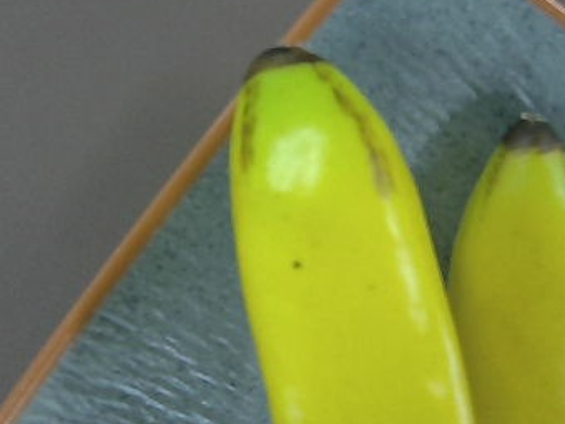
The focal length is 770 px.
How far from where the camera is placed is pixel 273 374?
135mm

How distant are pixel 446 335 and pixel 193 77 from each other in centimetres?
12.2

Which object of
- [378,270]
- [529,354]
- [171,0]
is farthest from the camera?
[171,0]

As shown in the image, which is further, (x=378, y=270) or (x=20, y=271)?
(x=20, y=271)

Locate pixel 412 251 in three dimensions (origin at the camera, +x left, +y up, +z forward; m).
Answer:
(-0.022, -0.007, 0.131)

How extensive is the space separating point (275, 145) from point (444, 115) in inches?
2.24

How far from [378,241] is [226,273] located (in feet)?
0.185

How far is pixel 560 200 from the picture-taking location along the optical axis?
163 millimetres

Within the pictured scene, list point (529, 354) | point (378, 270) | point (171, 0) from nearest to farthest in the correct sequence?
point (378, 270) → point (529, 354) → point (171, 0)

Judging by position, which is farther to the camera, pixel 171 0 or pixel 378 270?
pixel 171 0

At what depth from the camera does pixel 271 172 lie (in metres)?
0.134

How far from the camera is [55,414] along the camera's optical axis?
0.171 meters

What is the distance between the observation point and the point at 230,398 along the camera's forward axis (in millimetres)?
185

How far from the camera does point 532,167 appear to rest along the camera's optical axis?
0.164 metres

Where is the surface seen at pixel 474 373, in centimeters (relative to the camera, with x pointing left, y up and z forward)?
(-4.1, -3.5, 16.6)

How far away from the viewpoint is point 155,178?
0.738 feet

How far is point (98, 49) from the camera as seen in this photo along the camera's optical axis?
22.1 cm

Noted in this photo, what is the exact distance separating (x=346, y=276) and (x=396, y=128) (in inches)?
2.25

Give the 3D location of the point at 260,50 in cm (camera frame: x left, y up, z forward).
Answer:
(0.7, 4.7, 22.3)

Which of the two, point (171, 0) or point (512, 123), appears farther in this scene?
point (171, 0)

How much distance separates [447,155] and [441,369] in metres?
0.065

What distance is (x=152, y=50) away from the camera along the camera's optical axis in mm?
222

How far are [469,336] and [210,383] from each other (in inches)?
2.39
